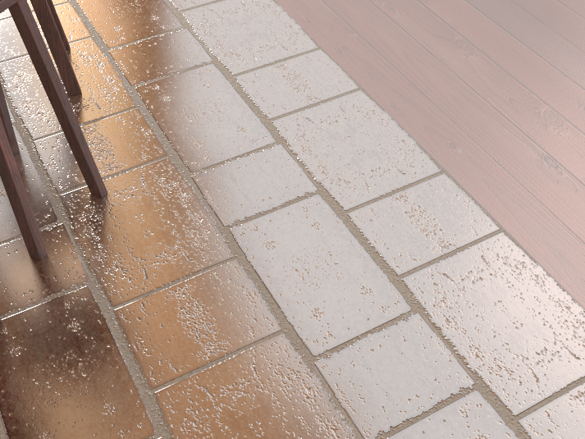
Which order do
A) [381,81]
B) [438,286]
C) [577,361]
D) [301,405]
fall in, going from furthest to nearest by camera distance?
[381,81] → [438,286] → [577,361] → [301,405]

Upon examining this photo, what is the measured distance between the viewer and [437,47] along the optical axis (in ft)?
10.1

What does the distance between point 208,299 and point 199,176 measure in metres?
0.52

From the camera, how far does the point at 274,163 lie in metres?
2.57

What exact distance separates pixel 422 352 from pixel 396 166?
0.74 m

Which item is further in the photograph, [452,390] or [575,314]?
[575,314]

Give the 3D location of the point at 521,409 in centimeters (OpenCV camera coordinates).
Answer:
(61, 50, 200)

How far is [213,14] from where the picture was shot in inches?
124

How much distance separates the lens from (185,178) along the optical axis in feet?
8.19

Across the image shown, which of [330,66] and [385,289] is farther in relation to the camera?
[330,66]

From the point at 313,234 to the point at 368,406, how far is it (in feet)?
1.99

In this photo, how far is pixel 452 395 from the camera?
2.02 meters

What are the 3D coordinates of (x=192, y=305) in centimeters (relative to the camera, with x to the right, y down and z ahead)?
(-30, 26, 216)

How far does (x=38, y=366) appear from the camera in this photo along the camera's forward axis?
2.00 m

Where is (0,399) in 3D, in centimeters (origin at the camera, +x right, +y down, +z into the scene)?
(-78, 48, 193)

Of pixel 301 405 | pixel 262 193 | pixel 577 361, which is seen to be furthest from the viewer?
pixel 262 193

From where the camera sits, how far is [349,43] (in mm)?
3060

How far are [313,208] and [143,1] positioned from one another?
1424 millimetres

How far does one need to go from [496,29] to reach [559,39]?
0.26 meters

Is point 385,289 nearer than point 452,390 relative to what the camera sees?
No

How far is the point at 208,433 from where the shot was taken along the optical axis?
1906 mm

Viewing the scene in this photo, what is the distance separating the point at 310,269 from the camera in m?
2.27

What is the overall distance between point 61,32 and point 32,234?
108cm
